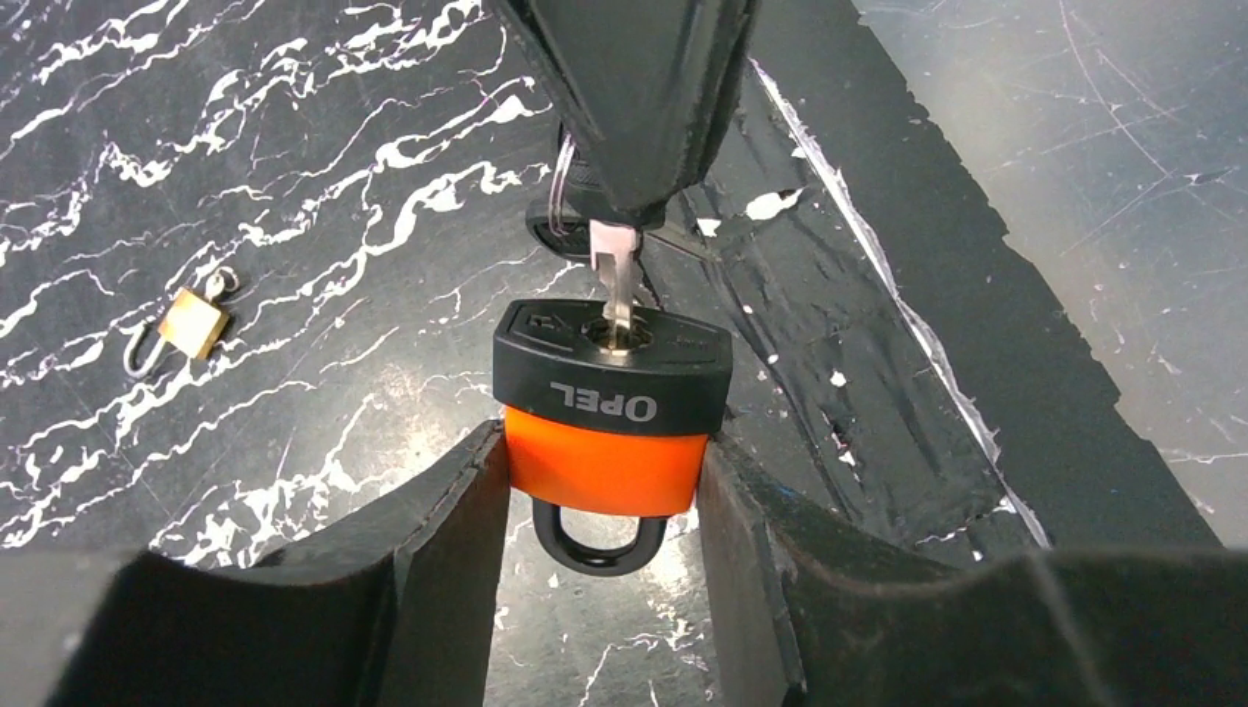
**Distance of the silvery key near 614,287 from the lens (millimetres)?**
120

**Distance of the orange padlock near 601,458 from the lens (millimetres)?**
125

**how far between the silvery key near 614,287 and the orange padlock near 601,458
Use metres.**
0.033

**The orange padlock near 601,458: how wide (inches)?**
1.6

